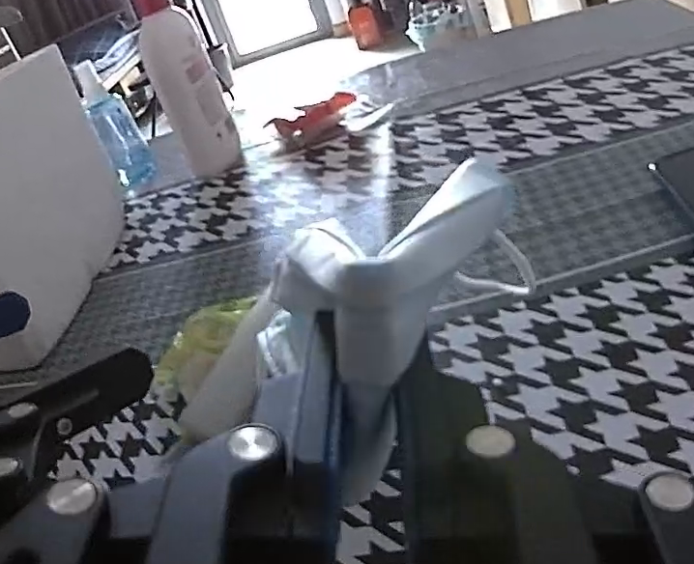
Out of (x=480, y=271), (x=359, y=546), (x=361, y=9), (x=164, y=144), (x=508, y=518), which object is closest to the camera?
(x=508, y=518)

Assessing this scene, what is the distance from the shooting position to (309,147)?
484 mm

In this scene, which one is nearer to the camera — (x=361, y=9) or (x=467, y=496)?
(x=467, y=496)

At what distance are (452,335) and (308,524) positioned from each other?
194 millimetres

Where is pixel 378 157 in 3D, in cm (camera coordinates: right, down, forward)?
(2.3, -9.0, 42.7)

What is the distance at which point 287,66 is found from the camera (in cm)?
362.1

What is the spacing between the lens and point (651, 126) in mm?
337

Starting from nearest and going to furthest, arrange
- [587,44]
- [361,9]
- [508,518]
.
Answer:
[508,518]
[587,44]
[361,9]

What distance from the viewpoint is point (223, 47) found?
3.814 m

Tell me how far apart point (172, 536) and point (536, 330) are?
20.8 centimetres

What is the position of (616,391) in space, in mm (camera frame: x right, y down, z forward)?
(100, 45, 207)

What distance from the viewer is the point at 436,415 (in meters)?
0.092

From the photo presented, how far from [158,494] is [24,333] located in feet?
1.005

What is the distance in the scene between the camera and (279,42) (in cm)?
391.0

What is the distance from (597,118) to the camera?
0.369 metres

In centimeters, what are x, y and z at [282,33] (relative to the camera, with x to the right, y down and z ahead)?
(-46.4, -172.6, 387.8)

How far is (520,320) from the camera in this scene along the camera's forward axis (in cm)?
25.5

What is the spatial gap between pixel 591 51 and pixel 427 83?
153mm

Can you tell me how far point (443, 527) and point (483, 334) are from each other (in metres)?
0.188

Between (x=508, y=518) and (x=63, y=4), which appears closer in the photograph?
(x=508, y=518)

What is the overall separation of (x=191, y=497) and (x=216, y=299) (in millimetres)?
281

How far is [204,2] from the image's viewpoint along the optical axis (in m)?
3.657

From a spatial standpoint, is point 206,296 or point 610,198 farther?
point 206,296
